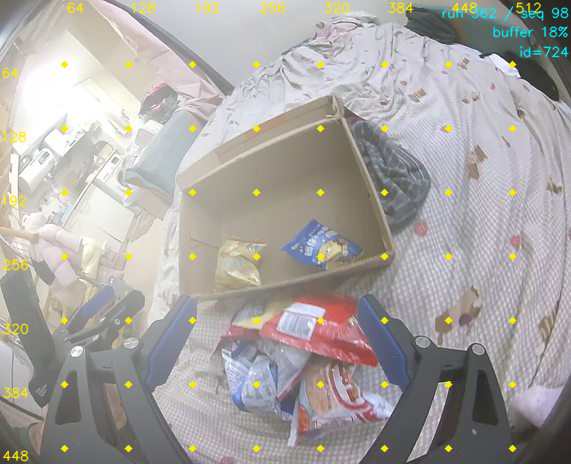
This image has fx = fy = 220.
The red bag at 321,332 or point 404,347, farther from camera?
the red bag at 321,332

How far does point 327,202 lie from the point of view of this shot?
about 13.1 inches

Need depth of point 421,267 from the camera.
about 8.7 inches

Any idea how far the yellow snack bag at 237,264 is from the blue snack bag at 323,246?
about 5.0 inches

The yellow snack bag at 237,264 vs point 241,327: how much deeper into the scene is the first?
about 2.9 inches

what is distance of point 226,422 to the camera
about 8.9 inches

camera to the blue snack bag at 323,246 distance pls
about 11.1 inches

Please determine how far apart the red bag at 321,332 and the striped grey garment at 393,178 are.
about 9.1 inches

